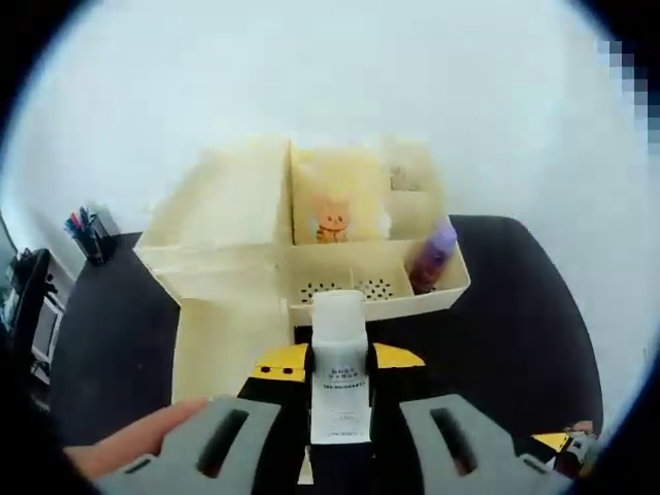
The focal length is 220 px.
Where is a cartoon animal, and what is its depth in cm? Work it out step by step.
Location: (333, 216)
Opposite edges: (317, 220), (350, 220)
Size in pixels = 350 - 317 = 33 px
True size: about 4.2 cm
Distance = focal length * true size / size in pixels = 220 * 4.2 / 33 = 28.0 cm
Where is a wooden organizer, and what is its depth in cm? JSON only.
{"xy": [217, 244], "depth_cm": 14.4}
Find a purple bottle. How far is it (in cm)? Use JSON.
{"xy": [438, 248], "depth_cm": 22.1}
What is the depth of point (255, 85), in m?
0.215
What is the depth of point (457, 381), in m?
0.197
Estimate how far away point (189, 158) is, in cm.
27.3
